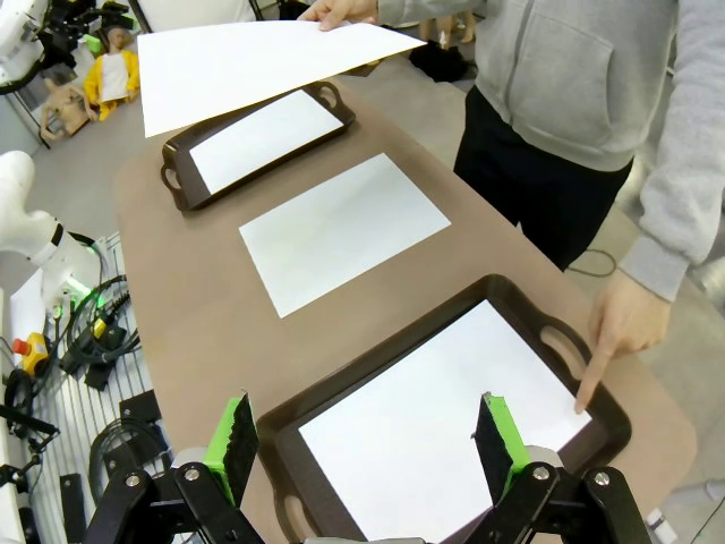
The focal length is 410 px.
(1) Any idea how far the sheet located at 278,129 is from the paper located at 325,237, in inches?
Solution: 12.9 inches.
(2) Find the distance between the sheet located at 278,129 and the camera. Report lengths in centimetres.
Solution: 81.6 centimetres.
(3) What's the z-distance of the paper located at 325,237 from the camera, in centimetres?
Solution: 64.7 centimetres.
